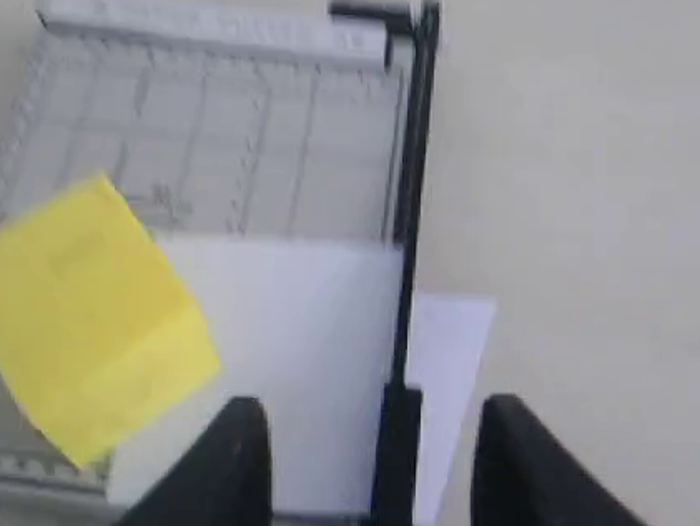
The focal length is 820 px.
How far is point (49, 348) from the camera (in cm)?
25.9
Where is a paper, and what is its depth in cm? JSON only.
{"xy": [90, 328], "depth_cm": 26.2}
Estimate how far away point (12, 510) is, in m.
0.33
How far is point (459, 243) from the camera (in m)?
0.40
